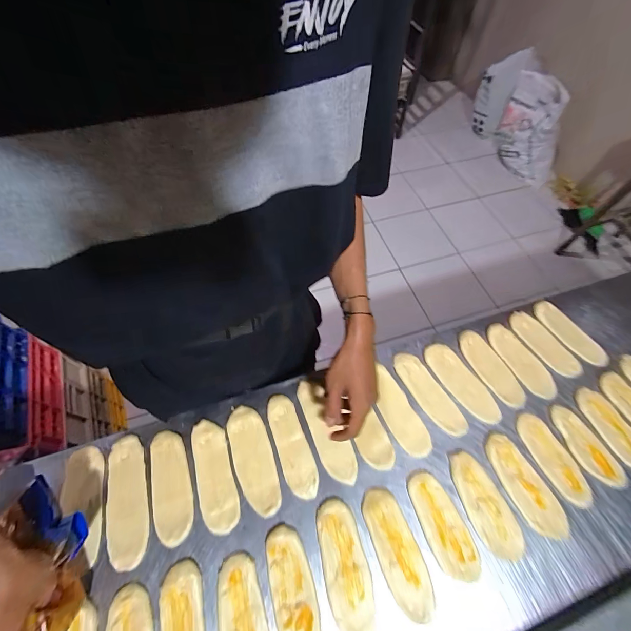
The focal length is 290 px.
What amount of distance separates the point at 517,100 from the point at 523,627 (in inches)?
105.75

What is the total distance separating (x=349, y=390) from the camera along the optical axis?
0.387m

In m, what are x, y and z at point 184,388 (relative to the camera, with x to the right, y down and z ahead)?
(-0.200, 0.112, 0.451)

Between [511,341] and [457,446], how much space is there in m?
0.261

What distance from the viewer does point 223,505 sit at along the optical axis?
462 millimetres

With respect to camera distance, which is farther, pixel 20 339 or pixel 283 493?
pixel 20 339

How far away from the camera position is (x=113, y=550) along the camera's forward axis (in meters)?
0.423

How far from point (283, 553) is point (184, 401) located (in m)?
0.273

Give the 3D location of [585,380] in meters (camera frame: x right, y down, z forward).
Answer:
(0.546, 0.132, 0.595)

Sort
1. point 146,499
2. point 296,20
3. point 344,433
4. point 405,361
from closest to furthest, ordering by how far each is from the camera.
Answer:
point 296,20, point 344,433, point 146,499, point 405,361

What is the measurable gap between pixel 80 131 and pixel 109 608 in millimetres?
569

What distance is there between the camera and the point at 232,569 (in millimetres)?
422

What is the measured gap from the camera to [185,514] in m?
0.453

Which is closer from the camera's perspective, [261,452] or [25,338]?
[261,452]

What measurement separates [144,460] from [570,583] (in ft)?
2.228

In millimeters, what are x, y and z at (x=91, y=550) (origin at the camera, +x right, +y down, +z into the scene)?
(-324, 339, 425)

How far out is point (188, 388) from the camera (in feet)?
1.488

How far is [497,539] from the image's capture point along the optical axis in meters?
0.451

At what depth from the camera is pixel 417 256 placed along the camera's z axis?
2204 mm

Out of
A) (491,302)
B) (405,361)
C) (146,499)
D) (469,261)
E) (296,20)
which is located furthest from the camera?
(469,261)

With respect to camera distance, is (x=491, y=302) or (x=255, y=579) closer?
(x=255, y=579)

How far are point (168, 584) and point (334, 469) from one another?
27.7 cm

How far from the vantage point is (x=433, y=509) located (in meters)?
0.465
